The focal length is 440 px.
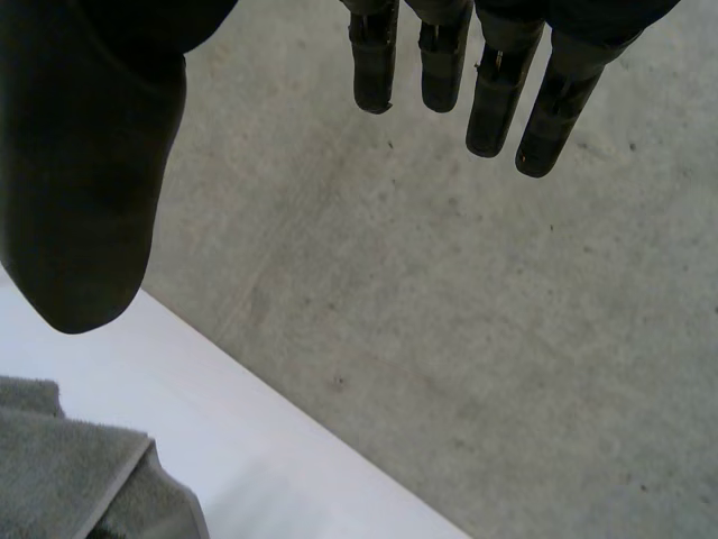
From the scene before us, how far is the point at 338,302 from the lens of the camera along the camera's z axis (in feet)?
2.27

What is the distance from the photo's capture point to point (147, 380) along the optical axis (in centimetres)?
55.2

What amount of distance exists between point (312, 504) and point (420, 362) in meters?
0.25

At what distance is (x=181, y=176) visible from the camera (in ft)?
2.45

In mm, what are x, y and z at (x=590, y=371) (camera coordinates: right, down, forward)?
(333, 149, 621)

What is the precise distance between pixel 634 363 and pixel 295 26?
0.71 meters

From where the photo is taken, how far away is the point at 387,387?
0.68 metres

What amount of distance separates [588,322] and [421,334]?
0.772ft

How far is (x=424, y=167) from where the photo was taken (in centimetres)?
66.1

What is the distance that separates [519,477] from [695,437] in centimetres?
23.9

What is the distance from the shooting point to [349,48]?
2.232 ft

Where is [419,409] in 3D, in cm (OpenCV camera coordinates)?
(9.7, 21.8, 67.1)

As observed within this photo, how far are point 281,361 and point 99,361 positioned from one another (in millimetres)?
267

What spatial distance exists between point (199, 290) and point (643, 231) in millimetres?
679

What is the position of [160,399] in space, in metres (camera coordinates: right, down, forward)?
(-0.235, 0.162, 0.533)

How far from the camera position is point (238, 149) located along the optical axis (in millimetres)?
723

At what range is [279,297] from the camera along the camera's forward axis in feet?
2.34

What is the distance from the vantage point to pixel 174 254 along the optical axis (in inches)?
29.58
